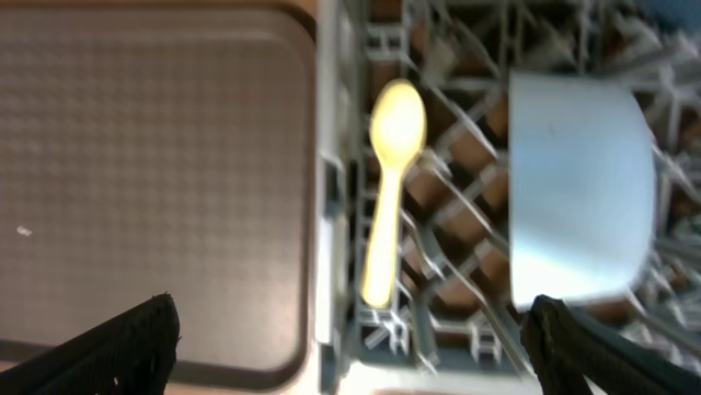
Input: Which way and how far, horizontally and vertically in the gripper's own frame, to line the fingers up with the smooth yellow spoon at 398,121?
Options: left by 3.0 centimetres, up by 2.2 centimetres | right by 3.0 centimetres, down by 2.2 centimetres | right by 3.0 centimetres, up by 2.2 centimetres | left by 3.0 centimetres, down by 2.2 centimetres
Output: right by 3.0 centimetres, up by 2.2 centimetres
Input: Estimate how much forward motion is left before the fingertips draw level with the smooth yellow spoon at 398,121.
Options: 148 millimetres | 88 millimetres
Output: 148 millimetres
